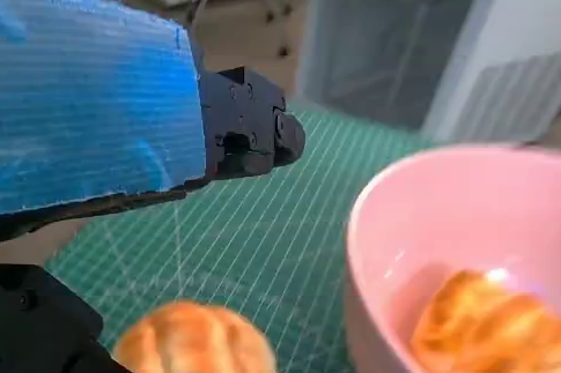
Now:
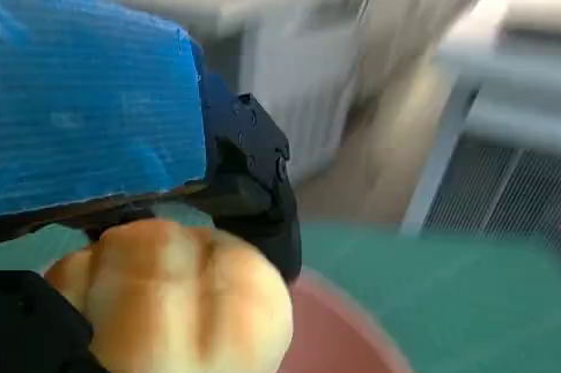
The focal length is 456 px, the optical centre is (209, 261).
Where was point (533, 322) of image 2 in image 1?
out of view
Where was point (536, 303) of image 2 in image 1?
out of view
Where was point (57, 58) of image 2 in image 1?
on the gripper
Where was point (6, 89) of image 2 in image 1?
on the gripper
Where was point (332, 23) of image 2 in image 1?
out of view
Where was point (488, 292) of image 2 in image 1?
out of view
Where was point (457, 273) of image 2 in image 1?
out of view
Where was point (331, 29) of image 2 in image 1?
out of view
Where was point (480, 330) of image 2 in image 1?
out of view
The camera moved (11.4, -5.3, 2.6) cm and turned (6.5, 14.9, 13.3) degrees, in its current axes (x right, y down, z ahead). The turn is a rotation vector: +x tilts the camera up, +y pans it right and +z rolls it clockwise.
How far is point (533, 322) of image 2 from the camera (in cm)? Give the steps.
Same point in image 1: out of view, so can't triangulate
Depth by eye: about 35.1 cm
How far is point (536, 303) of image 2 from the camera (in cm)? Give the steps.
Same point in image 1: out of view, so can't triangulate
Depth by eye: about 37.0 cm
